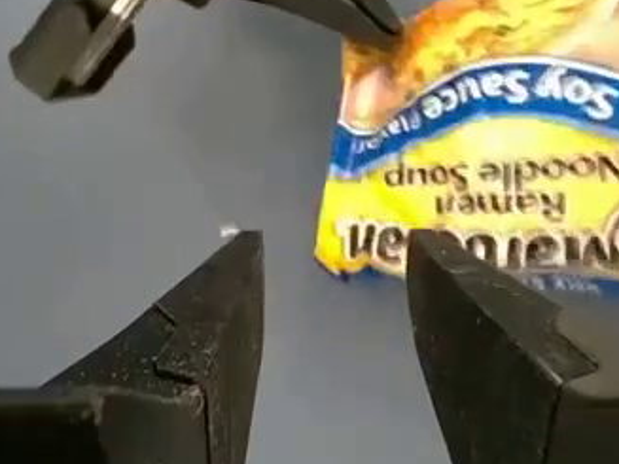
The packet located at (x=546, y=135) — how far ahead of the fingertips along the approach axis? -> Roughly 2.5 inches
Tell me which way, left or right, the TCP should go for the packet located at (x=546, y=135). -> Right
